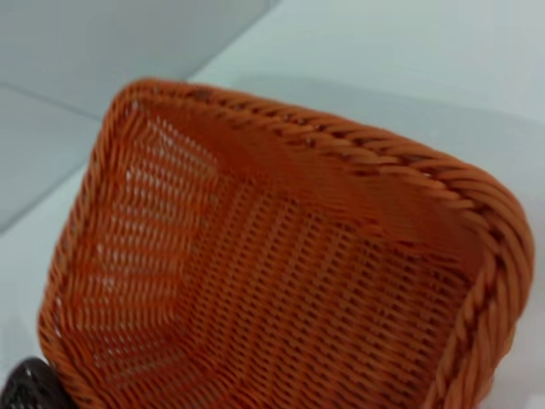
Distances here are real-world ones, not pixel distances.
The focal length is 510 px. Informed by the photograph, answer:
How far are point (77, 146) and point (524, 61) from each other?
0.396 meters

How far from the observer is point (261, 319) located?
13.13 inches

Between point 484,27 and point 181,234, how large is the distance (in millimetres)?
239

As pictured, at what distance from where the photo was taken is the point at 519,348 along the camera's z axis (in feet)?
0.810

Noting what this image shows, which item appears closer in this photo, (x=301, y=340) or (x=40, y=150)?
(x=301, y=340)

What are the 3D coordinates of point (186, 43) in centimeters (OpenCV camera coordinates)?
(-7.5, -13.3, 42.3)

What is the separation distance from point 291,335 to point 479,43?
20.0cm

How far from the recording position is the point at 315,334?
1.009 ft

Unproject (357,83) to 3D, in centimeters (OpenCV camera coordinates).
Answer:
(5.1, -7.9, 33.4)

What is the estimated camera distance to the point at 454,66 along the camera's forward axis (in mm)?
294

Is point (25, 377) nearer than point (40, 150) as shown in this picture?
Yes

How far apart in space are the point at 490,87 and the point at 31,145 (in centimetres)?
39.7

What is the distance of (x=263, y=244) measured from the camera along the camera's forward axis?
13.76 inches

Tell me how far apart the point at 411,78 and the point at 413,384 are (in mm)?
174

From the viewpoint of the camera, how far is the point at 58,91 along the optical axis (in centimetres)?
43.5

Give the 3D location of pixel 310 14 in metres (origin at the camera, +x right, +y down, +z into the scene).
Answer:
(0.023, -0.139, 0.378)

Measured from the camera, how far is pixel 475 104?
0.280 metres

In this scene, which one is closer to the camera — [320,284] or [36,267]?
[320,284]

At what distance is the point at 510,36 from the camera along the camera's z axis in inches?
10.98

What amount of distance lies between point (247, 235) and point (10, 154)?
0.267 m

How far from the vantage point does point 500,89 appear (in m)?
0.274
